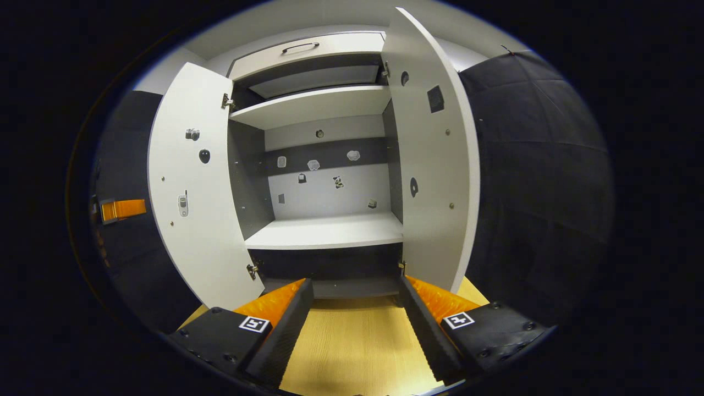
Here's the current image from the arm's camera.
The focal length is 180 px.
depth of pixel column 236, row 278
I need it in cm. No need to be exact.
~36cm
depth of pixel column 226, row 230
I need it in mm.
~374mm
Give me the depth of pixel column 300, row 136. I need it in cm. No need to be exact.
~62cm
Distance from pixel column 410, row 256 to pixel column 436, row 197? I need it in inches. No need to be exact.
~8in
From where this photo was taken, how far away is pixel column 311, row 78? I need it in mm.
~492mm
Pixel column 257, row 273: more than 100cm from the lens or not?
Nope
